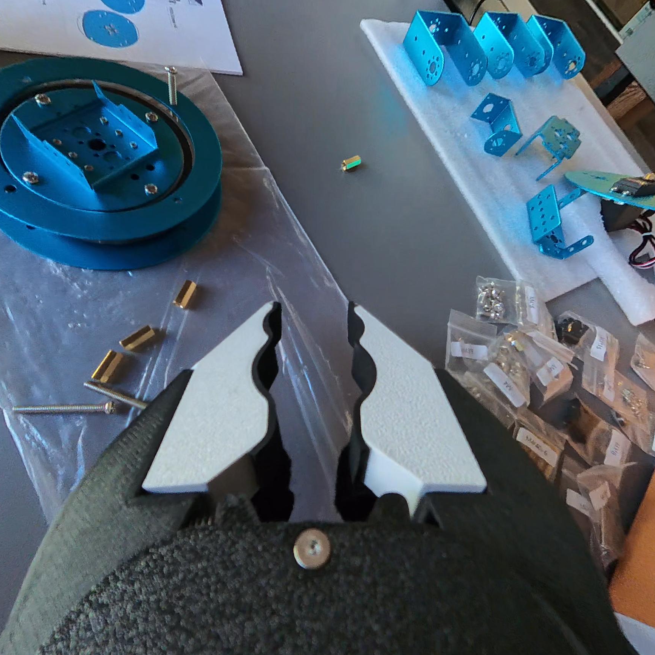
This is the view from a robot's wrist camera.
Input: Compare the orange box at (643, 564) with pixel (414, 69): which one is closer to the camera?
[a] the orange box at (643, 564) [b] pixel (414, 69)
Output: [a] the orange box at (643, 564)
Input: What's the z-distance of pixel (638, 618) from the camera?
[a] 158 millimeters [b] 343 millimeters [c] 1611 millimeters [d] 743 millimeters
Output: [a] 158 millimeters
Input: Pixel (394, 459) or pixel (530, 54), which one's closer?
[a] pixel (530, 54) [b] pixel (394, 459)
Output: [b] pixel (394, 459)
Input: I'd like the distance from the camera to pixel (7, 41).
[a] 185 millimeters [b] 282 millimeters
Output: [a] 185 millimeters
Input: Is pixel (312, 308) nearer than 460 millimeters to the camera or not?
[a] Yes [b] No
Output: [a] Yes
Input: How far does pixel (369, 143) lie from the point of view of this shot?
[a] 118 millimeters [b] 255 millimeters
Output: [b] 255 millimeters
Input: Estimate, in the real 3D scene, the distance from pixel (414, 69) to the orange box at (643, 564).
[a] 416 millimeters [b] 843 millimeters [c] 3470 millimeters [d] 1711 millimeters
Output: [a] 416 millimeters
